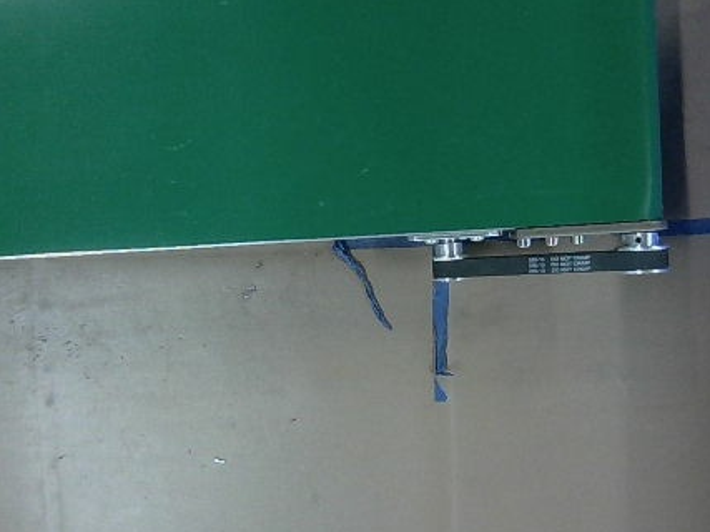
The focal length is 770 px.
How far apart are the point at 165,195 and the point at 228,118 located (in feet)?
0.168

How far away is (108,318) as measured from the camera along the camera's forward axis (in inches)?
18.88

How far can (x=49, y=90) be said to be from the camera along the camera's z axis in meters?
0.405

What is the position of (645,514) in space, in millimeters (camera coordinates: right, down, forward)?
(183, 156, 478)

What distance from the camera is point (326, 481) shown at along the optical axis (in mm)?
481

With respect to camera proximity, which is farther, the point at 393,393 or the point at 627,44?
the point at 393,393

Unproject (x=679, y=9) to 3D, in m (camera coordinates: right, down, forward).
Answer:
(0.195, -0.154, 0.464)

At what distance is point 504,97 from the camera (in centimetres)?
39.9

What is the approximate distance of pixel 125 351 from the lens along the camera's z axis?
480mm

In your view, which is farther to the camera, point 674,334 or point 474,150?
point 674,334

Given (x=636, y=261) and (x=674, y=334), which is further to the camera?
(x=674, y=334)

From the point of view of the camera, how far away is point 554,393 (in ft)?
1.562

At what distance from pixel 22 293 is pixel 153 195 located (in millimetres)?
137

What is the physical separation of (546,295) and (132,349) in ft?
0.845

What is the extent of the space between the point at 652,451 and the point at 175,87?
1.165ft

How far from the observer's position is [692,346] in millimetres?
473

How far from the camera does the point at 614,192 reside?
39.7cm

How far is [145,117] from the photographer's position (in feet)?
1.323

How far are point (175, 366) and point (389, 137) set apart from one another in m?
0.199

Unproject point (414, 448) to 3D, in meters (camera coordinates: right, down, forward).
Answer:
(0.037, 0.114, 0.479)
